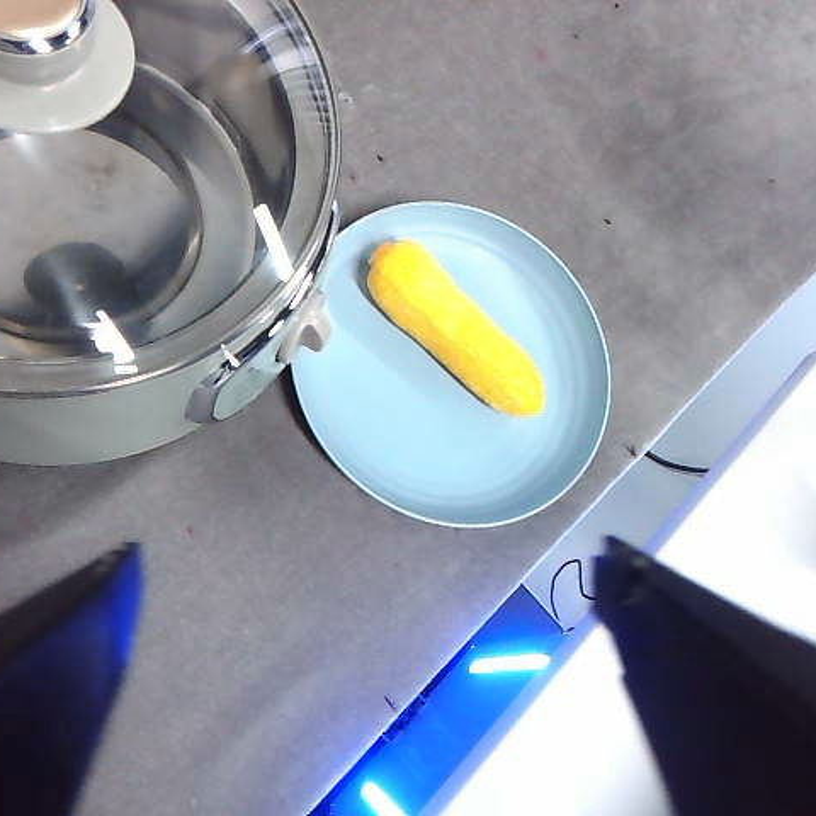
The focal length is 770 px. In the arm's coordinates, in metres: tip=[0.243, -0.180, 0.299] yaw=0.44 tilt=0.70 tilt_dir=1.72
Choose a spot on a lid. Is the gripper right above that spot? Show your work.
Lid: pixel (67, 204)
Spot straight below the gripper: (241, 625)
Gap right in the image ≈ -0.094 m
Gap up in the image ≈ 0.186 m
Image right, in the arm's axes = (cos(yaw), sin(yaw)) = (cos(0.44), sin(0.44)) = (0.905, 0.426)
Image up, in the arm's axes = (-sin(yaw), cos(yaw)) = (-0.426, 0.905)
Move = gap right · image right + gap up · image up = -0.094 · (0.905, 0.426) + 0.186 · (-0.426, 0.905) = (-0.164, 0.128) m
Target = tip + move = (0.243, -0.180) + (-0.164, 0.128) = (0.079, -0.052) m
Distance to move = √((-0.164)² + 0.128²) = 0.208 m
Lined up (within 0.02 m)? 0.208 ≥ 0.02, so no
